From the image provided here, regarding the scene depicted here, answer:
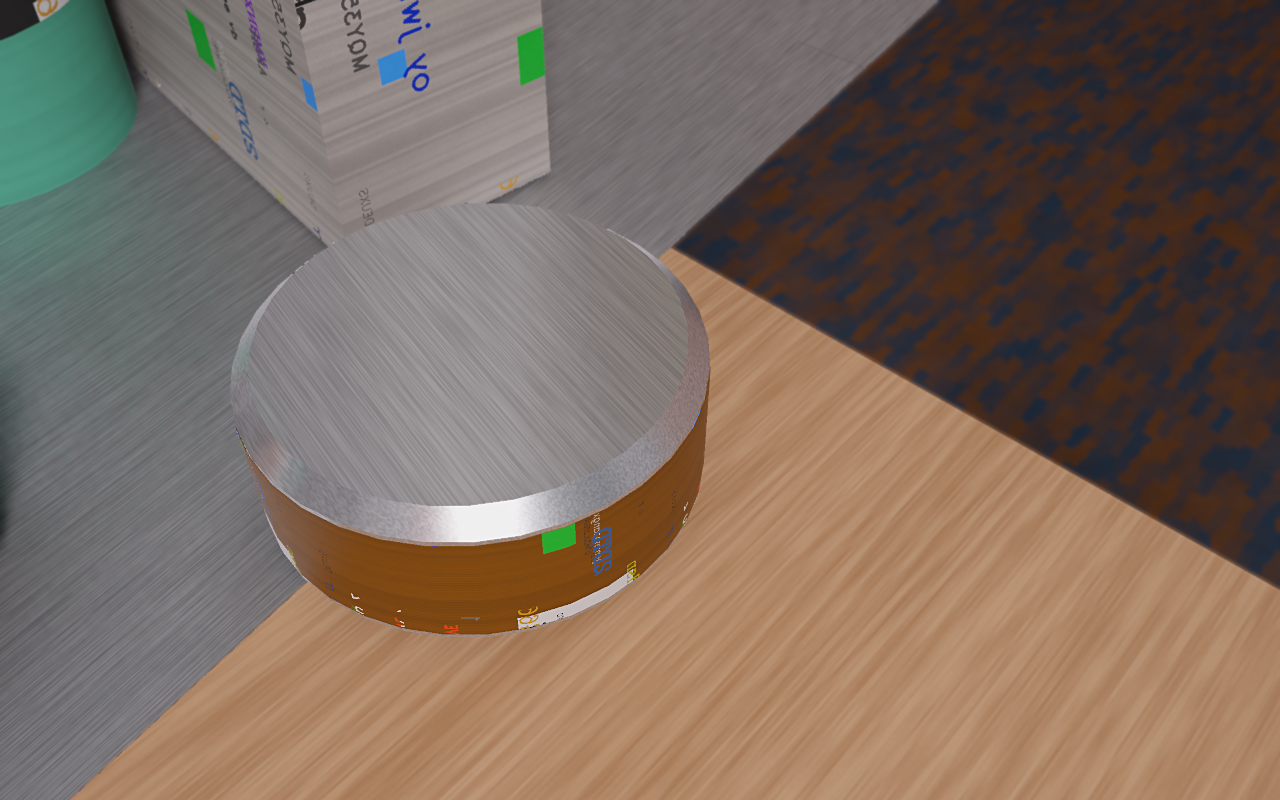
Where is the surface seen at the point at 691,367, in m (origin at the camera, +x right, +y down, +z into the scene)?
(0.009, -0.006, 0.209)

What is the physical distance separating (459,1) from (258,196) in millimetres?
78

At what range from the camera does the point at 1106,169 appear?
1.751 metres

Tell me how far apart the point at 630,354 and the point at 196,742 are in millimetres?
97

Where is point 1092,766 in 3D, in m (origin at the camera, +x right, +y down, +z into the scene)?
(0.074, 0.060, 0.195)

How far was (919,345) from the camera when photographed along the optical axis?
4.893ft

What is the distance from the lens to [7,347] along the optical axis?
259 millimetres

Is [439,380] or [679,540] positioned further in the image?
[679,540]

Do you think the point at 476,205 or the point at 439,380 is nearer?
the point at 439,380

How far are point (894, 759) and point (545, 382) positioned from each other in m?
0.085

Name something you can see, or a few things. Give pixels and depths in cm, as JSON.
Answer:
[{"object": "can", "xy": [475, 417], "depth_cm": 19.9}]

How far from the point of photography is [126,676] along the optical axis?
20.4 cm

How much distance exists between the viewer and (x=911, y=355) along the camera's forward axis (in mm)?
1479

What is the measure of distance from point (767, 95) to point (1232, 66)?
1.923 meters

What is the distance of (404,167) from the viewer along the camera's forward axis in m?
0.271

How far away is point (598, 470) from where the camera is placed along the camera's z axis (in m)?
0.191

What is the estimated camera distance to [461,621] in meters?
0.202

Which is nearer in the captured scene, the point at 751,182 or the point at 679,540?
the point at 679,540
